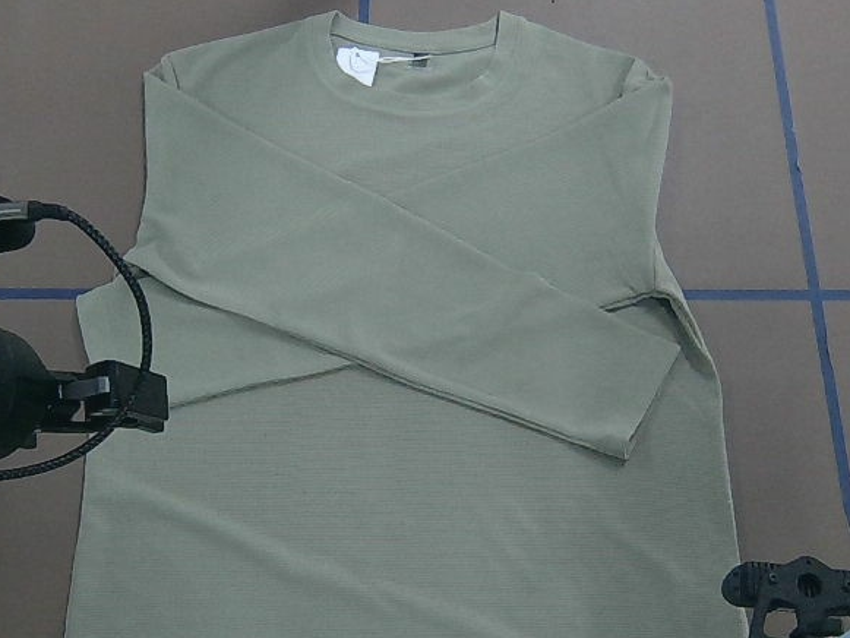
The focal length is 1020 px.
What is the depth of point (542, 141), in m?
0.947
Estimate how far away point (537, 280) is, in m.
0.892
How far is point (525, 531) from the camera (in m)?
0.823
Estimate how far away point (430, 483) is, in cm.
83.2
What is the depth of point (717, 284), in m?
0.903
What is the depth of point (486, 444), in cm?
85.1
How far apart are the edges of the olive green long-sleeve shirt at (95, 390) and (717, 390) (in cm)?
53.5
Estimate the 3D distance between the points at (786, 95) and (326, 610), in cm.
65.3
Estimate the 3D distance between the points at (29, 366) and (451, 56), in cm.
59.7
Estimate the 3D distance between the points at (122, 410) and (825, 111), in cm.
75.1
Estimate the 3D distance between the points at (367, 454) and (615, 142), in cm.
37.5
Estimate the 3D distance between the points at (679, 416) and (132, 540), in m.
0.462
